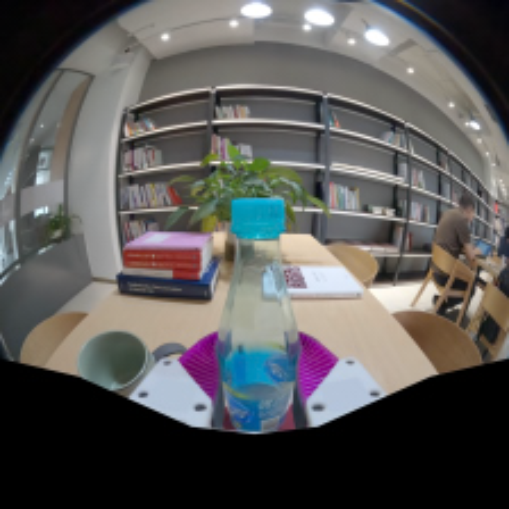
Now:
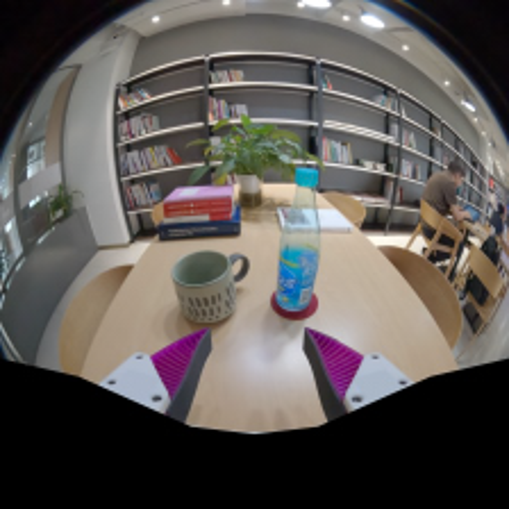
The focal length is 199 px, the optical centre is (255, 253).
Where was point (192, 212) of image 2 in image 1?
[153, 264]
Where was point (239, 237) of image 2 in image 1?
[210, 303]
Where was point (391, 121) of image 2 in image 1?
[400, 160]
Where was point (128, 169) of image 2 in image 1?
[128, 203]
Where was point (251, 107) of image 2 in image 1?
[255, 149]
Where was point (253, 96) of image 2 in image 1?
[258, 136]
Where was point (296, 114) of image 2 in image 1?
[302, 157]
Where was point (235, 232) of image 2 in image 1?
[204, 297]
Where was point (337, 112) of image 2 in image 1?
[345, 154]
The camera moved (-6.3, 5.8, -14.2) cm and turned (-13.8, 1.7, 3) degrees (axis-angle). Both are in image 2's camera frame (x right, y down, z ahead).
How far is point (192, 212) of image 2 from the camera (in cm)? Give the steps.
In image 1: (153, 264)
Lens distortion: too large to triangulate
Depth by eye ≈ 54.0 cm
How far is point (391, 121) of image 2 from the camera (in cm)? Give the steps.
In image 1: (400, 160)
Lens distortion: too large to triangulate
Depth by eye ≈ 157.2 cm
